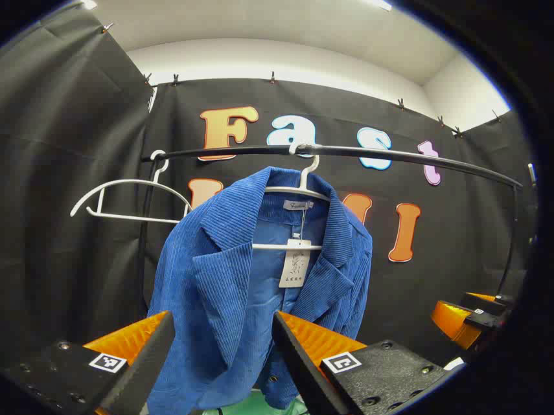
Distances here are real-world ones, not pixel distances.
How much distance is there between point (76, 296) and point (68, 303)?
0.05 meters

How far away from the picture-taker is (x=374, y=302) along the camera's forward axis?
0.81 metres

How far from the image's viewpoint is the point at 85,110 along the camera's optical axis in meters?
0.44

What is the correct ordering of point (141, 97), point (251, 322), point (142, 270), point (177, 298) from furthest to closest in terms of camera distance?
1. point (141, 97)
2. point (142, 270)
3. point (251, 322)
4. point (177, 298)

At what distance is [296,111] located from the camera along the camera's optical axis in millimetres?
914

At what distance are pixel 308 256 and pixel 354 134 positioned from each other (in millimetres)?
807

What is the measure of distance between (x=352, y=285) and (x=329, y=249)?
8.1 cm

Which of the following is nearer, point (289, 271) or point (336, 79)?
point (289, 271)

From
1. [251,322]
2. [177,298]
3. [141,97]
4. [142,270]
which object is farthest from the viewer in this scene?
[141,97]

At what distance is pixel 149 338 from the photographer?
80 mm

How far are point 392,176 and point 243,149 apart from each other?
825mm

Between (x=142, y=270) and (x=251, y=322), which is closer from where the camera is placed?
(x=251, y=322)

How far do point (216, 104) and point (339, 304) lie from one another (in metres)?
1.07

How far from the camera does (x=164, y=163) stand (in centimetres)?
45.2

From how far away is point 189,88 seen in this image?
932 mm

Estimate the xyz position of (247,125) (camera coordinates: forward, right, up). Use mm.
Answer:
(887, -119, 433)

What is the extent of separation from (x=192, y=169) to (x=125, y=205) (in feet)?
1.22

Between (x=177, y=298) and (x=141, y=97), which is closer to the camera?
(x=177, y=298)

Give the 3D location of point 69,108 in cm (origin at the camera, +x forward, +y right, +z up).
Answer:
(35.2, -67.4, 42.1)

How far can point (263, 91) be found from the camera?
0.93 m

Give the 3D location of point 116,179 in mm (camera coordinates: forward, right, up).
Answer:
(700, -686, 150)

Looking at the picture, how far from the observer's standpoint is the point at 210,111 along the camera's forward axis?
0.90 meters

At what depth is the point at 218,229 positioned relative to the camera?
0.24m
